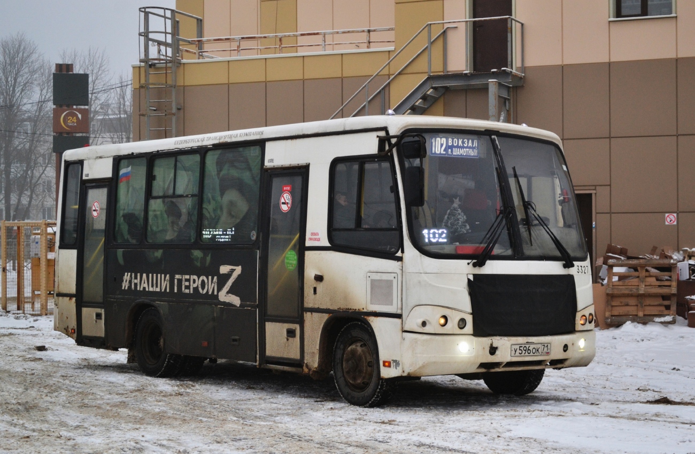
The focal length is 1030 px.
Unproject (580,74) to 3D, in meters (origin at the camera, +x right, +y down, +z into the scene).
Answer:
(5.21, -3.41, 23.02)

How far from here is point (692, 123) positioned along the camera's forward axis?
22.3 m

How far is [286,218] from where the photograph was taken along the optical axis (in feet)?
37.1

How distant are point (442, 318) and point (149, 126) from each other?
65.8 feet

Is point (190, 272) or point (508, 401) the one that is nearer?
point (508, 401)

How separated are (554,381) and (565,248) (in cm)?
269

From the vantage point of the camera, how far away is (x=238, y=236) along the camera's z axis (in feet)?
39.2

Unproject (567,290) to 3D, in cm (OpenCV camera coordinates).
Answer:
(225, 65, 1052)

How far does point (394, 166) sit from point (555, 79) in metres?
14.2

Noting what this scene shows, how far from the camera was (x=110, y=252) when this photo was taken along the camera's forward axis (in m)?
14.1

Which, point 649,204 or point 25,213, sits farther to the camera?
point 25,213

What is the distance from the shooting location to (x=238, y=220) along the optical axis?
12.0 meters

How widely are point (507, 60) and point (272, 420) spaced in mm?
16254

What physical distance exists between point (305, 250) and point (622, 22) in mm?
14376

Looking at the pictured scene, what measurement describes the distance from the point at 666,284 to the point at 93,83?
64.2 meters

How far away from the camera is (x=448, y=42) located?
24.1 m

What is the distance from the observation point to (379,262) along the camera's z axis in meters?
10.1

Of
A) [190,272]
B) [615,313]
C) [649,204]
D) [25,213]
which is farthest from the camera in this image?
[25,213]

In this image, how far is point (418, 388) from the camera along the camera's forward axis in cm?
1210

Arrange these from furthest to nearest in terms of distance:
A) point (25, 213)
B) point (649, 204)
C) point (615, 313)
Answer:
1. point (25, 213)
2. point (649, 204)
3. point (615, 313)

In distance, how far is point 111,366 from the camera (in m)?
14.9

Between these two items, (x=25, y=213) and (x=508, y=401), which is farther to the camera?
(x=25, y=213)

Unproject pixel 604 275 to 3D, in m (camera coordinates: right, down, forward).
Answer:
(4.96, 0.93, 19.89)
